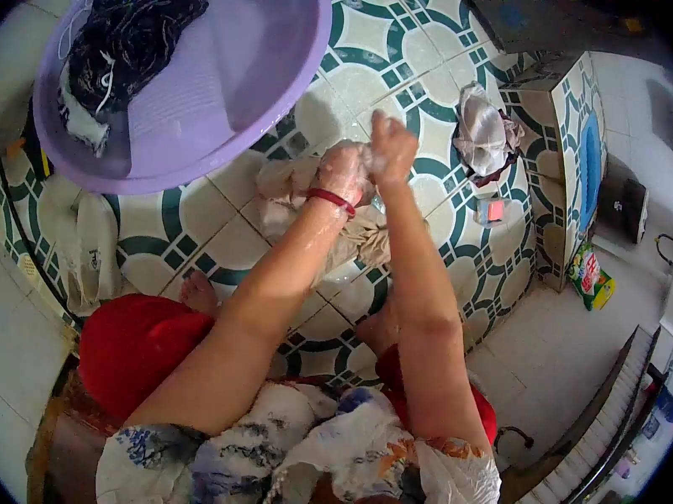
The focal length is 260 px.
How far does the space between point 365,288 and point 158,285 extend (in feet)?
1.60

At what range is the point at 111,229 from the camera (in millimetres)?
363

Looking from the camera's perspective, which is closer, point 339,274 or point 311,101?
point 311,101

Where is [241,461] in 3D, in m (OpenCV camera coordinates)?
(-0.066, 0.152, 0.131)

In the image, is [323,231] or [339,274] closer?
[323,231]

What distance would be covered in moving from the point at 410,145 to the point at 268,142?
0.859 ft

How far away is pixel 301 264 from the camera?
12.04 inches

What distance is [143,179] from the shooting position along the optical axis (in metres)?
0.26

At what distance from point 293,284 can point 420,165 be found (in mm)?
425

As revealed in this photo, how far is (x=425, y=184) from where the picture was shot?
57.1 centimetres

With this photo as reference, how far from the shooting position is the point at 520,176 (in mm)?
664

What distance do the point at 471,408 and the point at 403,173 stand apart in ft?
0.99

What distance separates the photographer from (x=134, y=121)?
0.807 feet

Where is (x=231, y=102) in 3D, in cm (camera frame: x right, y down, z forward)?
(-15.6, -22.8, 31.9)

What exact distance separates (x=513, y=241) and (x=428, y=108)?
57.8cm

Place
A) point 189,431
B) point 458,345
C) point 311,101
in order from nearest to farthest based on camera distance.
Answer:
point 189,431 < point 458,345 < point 311,101

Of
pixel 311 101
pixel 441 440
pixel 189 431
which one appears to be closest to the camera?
pixel 189 431

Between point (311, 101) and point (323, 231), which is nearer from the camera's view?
point (323, 231)

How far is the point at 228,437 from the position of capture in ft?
0.48

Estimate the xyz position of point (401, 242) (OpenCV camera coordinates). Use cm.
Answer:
(8.7, -1.3, 34.0)

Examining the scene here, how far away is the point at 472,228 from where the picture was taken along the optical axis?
2.203ft

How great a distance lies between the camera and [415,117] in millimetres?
499

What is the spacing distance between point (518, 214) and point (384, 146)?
697mm
